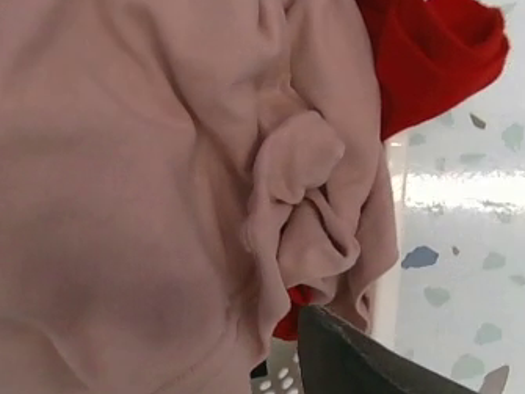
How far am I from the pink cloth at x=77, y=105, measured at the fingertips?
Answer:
about 8.0 cm
